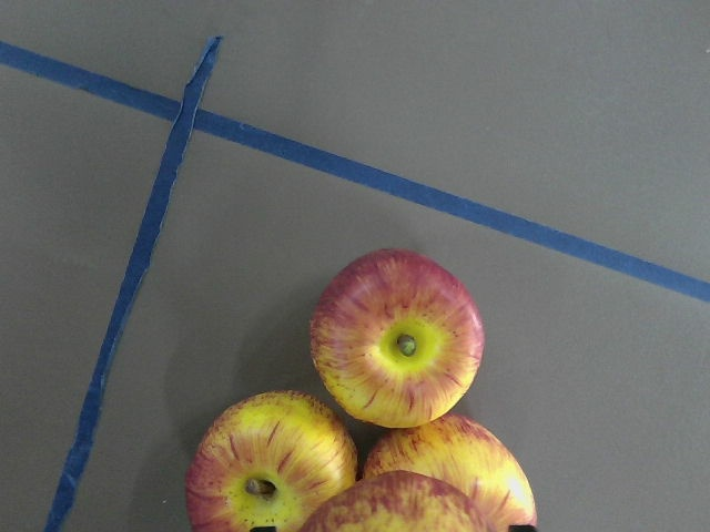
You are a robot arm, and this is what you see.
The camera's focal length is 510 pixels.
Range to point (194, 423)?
About 24.5 cm.

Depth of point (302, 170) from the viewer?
About 24.6 cm.

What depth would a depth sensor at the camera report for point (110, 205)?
About 24.0 cm.

